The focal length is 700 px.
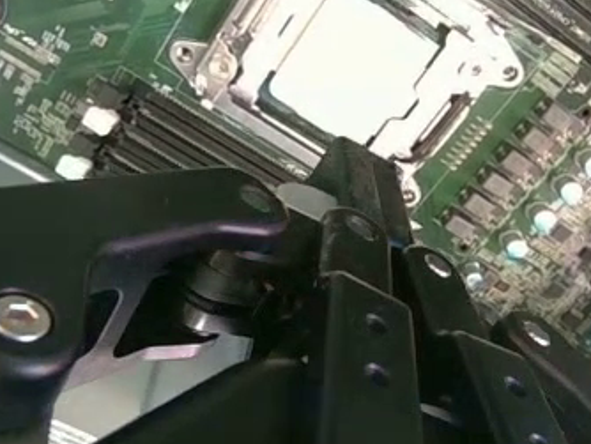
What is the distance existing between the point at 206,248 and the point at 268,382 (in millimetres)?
26

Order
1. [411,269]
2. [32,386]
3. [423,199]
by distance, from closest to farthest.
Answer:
1. [32,386]
2. [411,269]
3. [423,199]

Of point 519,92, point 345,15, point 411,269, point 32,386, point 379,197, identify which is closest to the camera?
point 32,386

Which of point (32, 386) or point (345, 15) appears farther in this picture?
point (345, 15)

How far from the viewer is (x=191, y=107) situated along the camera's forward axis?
9.73 inches

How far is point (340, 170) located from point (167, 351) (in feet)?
0.20

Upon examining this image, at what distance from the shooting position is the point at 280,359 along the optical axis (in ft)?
0.29

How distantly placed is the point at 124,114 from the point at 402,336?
0.555ft

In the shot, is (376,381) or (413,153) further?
(413,153)

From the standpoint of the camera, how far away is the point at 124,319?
0.10 metres

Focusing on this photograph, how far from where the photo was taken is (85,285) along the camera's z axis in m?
0.08

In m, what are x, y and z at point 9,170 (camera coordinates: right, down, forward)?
(-0.101, -0.018, 0.248)

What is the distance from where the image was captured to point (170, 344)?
0.349 ft

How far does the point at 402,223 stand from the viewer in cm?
14.1

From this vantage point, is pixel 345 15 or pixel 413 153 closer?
pixel 345 15

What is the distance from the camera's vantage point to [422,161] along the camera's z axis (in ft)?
0.82

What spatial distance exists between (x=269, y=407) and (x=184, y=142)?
0.18 meters

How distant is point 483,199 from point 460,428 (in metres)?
0.18

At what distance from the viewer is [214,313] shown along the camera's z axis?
110 mm

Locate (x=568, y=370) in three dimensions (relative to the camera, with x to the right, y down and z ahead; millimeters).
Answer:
(43, 24, 110)

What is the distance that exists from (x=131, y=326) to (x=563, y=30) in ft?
0.61

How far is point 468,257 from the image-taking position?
276 mm

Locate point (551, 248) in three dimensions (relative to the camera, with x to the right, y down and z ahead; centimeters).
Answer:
(10.1, 1.0, 27.4)
